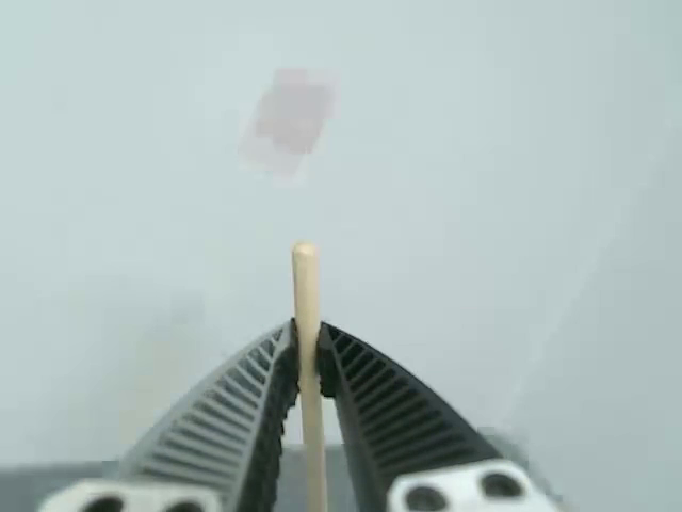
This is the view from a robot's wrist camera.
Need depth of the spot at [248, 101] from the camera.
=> Roughly 33.5 cm.
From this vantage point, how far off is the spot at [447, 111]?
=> Roughly 40.1 cm.
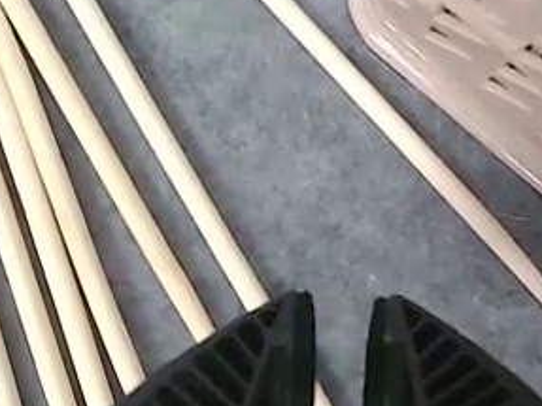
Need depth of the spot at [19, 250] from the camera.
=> Roughly 20.5 cm.
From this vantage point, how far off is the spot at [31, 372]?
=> Roughly 20.6 cm.
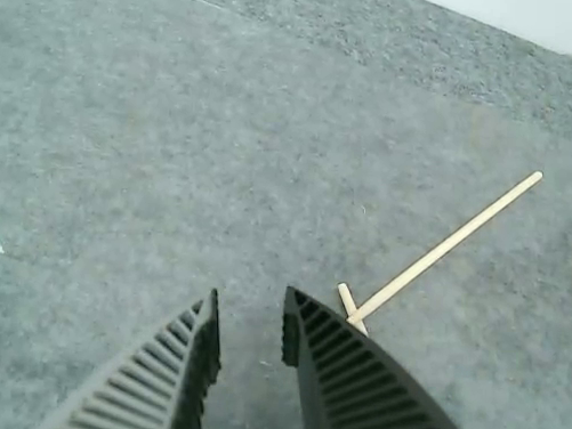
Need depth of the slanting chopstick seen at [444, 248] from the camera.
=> Roughly 25.1 cm.
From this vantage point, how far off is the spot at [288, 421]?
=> Roughly 19.4 cm.
